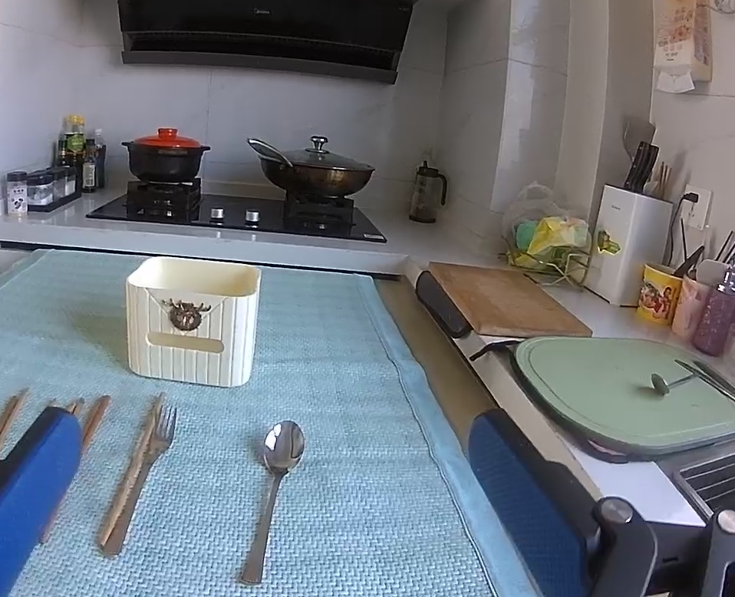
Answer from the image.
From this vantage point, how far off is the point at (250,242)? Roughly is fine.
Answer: 100 centimetres or so.
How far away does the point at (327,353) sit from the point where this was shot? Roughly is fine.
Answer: Estimated at 71 centimetres.
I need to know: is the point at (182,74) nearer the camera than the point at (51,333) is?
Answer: no
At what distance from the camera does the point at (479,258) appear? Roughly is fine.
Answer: The depth is 117 centimetres.
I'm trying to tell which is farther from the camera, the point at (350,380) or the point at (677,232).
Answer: The more distant is the point at (677,232).
